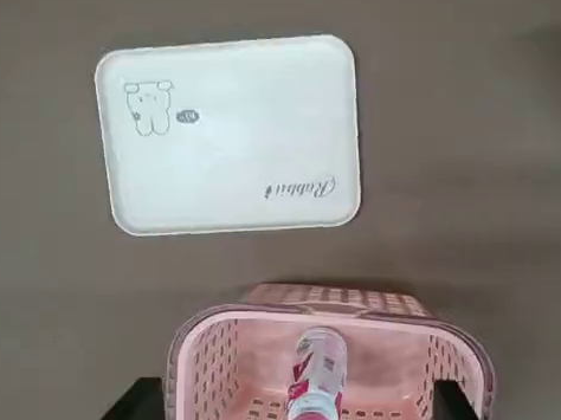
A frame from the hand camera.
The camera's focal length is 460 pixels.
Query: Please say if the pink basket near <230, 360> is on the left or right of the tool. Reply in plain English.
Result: Left.
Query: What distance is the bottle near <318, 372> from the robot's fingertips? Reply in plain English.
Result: Close to 318 mm.
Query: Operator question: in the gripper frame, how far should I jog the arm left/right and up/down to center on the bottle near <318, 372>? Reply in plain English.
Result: To line the gripper up with the bottle near <318, 372> in its own frame, it should move 3 mm to the left and 123 mm down.
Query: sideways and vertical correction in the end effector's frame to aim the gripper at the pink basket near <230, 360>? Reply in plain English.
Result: Move the gripper 115 mm to the left and 151 mm down.
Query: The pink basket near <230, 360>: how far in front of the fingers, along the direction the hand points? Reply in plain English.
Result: Looks like 389 mm.
